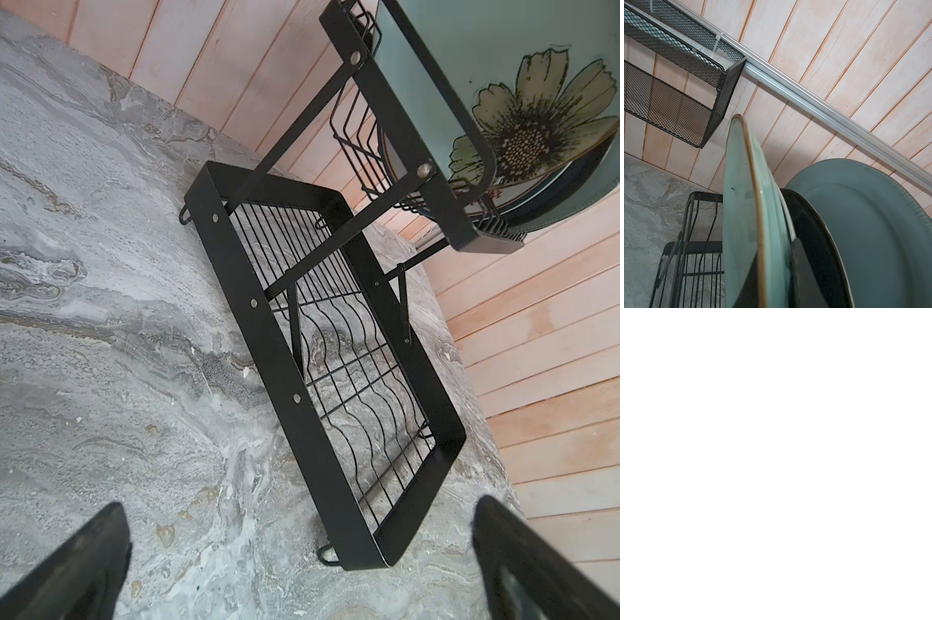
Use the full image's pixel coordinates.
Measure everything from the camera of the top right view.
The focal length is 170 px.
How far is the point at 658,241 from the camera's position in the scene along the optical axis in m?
0.385

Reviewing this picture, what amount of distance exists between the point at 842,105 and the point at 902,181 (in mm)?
292

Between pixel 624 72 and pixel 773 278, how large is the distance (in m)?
0.486

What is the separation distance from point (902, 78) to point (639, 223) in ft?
2.083

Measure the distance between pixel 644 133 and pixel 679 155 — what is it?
0.098m

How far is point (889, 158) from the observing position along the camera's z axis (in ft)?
1.339

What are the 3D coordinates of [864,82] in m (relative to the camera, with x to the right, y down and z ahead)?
(0.181, -0.142, 0.359)

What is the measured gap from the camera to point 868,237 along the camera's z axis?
17.3cm

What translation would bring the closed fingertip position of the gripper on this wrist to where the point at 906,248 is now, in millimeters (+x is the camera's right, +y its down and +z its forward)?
(107, 24, 49)

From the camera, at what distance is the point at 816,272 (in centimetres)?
12.6

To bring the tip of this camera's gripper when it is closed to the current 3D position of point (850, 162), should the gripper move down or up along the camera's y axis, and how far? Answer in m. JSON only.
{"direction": "up", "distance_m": 0.040}

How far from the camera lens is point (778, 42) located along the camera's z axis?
33.0 centimetres

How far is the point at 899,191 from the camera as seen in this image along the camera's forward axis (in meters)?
0.152

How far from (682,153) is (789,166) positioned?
0.996ft

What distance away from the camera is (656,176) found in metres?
0.474

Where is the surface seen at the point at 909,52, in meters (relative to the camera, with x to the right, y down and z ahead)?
(0.251, -0.182, 0.325)

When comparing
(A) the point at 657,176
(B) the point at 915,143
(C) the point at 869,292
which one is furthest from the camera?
(A) the point at 657,176

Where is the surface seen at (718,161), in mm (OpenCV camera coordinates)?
(-170, 21, 493)

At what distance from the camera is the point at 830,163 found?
22.1 centimetres

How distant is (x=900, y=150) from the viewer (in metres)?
0.439

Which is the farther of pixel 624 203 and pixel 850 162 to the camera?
pixel 624 203

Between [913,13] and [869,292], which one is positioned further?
[913,13]

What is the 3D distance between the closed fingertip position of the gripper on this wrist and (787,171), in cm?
40.6

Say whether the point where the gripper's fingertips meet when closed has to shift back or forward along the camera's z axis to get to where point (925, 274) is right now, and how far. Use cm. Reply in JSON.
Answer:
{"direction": "forward", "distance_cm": 3.3}

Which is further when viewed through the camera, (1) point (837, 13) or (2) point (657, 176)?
(2) point (657, 176)

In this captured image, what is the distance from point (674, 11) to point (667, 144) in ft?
0.993

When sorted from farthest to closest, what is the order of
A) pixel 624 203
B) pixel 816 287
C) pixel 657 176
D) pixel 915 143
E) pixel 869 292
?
pixel 657 176
pixel 915 143
pixel 624 203
pixel 869 292
pixel 816 287
